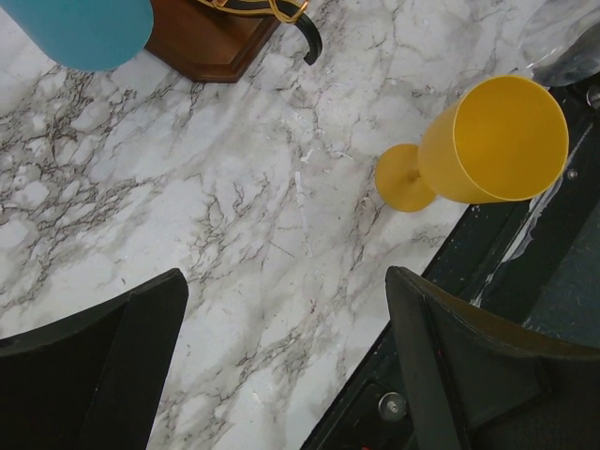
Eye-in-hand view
Q: How far away does point x=375, y=107 sit from the point where this was shot?
[A] 40 centimeters [B] 6 centimeters [C] 11 centimeters [D] 21 centimeters
A: A
Q: Could you estimate how far point x=316, y=162 is from the camera?
[A] 39 centimeters [B] 19 centimeters
A: A
Q: Out of point x=546, y=147 and point x=155, y=202, which is closer in?
[A] point x=155, y=202 [B] point x=546, y=147
A: B
Q: If I'm looking through this camera, how far away is point x=170, y=224?
[A] 71 centimeters [B] 36 centimeters [C] 138 centimeters [D] 268 centimeters
A: B
Q: How far is point x=77, y=305 from me, looking through this camera?
[A] 35 centimeters [B] 72 centimeters
A: A
Q: how far apart point x=316, y=162 and point x=155, y=202
[A] 17 centimeters [B] 33 centimeters
A: A
Q: How far is point x=27, y=302 from point x=546, y=147?
[A] 22 centimeters [B] 95 centimeters [C] 45 centimeters [D] 200 centimeters
A: C
